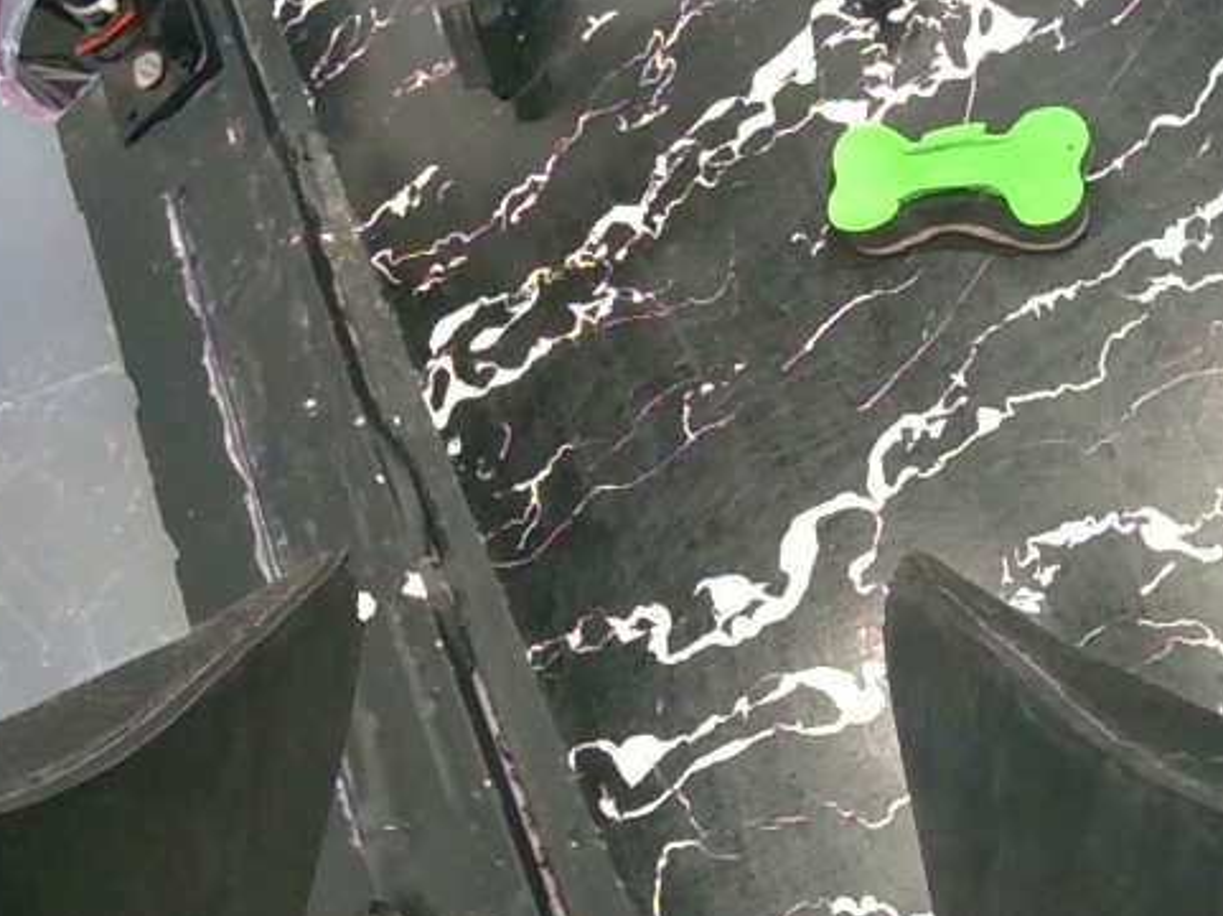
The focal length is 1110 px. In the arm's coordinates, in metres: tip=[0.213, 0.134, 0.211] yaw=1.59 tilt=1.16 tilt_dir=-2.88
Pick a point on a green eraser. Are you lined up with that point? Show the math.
Green eraser: pixel (1003, 174)
Where the gripper would land if it went straight down: (933, 623)
Offset right in the image ≈ 0.034 m
Offset up in the image ≈ 0.123 m
Image right, in the arm's axes = (cos(yaw), sin(yaw)) = (cos(1.59), sin(1.59)) = (-0.019, 1.000)
Image up, in the arm's axes = (-sin(yaw), cos(yaw)) = (-1.000, -0.019)
Move = offset right × image right + offset up × image up = 0.034 × (-0.019, 1.000) + 0.123 × (-1.000, -0.019) = (-0.124, 0.032) m
Goal = tip + move = (0.213, 0.134) + (-0.124, 0.032) = (0.089, 0.166) m
Length of the move = √((-0.124)² + 0.032²) = 0.128 m
Lined up (within 0.02 m)? 0.128 ≥ 0.02, so no
